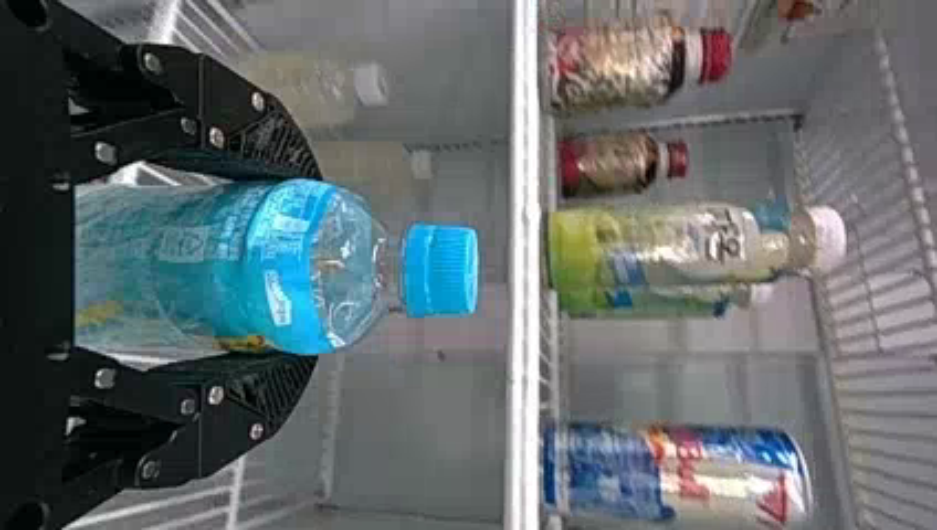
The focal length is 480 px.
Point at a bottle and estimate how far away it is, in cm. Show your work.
Position in the image: (615, 162)
Endpoints: (621, 136), (624, 193)
Size in pixels = sqrt((624 - 621)^2 + (193 - 136)^2) = 57 px
Physical size ≈ 5.7 cm
Depth = focal length * physical size / size in pixels = 480 * 5.7 / 57 = 48.0 cm
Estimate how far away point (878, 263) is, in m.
0.462
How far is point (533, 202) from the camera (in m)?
0.264
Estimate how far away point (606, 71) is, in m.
0.337
